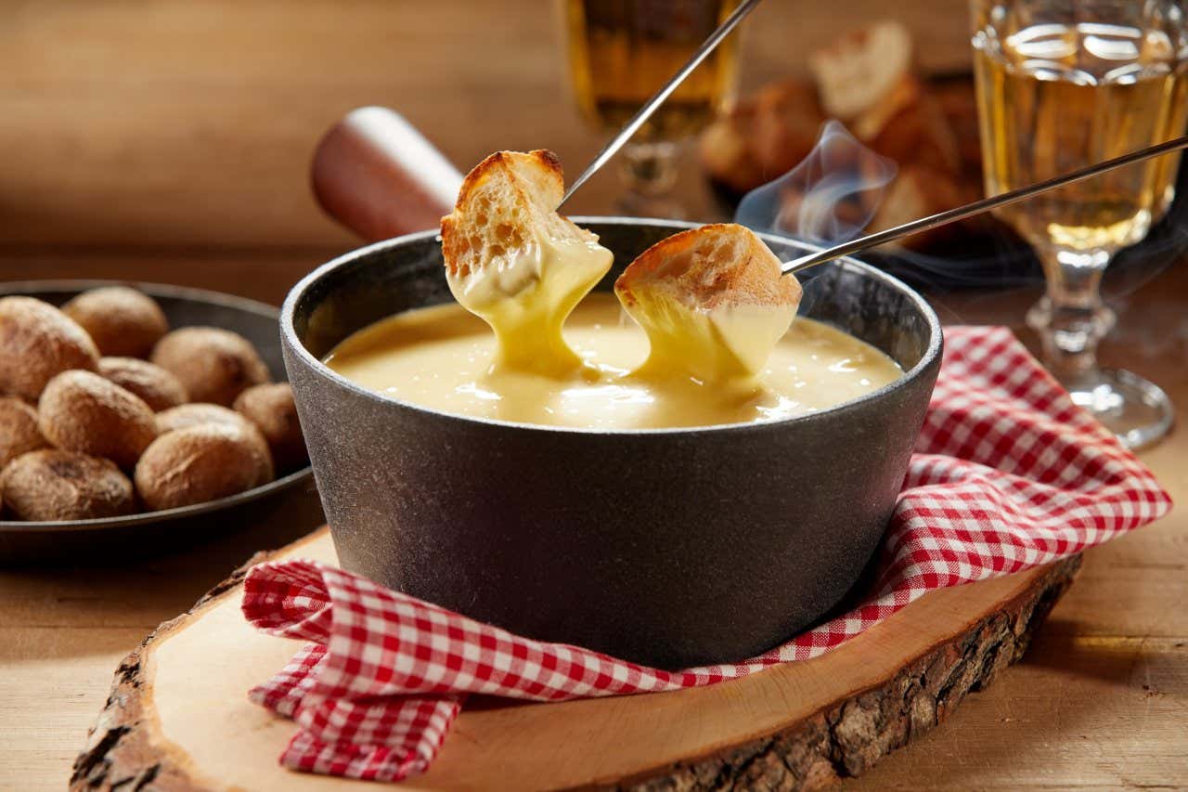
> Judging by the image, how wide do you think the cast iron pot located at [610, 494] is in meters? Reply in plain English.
Around 0.16 m across.
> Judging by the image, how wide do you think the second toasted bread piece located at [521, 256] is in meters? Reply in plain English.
Around 0.04 m across.
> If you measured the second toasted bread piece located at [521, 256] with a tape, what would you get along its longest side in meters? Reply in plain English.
Around 0.06 m, longest side.
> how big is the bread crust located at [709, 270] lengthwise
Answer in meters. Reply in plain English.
Somewhere around 0.05 m.
